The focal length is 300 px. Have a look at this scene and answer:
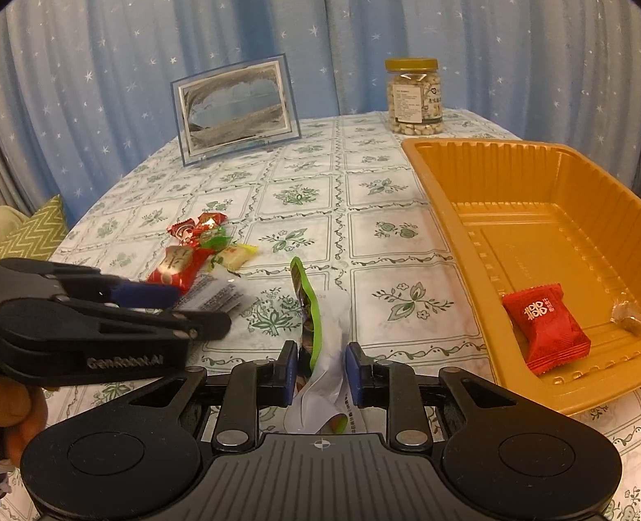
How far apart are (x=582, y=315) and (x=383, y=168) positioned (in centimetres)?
28.3

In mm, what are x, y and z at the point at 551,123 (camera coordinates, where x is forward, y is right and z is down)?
(624, 655, -402)

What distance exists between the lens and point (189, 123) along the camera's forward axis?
479 mm

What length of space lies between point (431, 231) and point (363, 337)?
4.98 inches

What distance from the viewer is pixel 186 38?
59.1 centimetres

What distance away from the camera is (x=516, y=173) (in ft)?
0.862

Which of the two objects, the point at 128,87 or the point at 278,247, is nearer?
the point at 278,247

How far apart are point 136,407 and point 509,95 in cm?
99.7

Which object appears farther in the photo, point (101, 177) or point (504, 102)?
point (101, 177)

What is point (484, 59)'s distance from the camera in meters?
0.623

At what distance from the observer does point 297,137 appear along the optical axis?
51.2cm

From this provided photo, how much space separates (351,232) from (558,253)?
0.633ft

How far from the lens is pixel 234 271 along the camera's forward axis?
0.252 metres

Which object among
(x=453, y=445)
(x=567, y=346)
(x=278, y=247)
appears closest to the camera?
(x=453, y=445)

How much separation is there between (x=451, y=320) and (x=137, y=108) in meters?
0.946

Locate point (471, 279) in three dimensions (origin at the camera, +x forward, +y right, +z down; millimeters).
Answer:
(122, 65, 8)

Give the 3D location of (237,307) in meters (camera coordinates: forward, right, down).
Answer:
(0.220, -0.061, 0.035)

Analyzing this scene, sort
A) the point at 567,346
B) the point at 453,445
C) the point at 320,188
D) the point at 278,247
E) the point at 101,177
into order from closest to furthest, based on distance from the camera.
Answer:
the point at 453,445
the point at 567,346
the point at 278,247
the point at 320,188
the point at 101,177

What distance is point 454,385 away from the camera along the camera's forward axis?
7.5 cm

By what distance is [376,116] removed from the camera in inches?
24.57

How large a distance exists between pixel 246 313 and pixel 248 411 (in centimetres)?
15.2

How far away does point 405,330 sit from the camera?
0.592 feet

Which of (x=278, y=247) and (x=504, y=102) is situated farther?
(x=504, y=102)
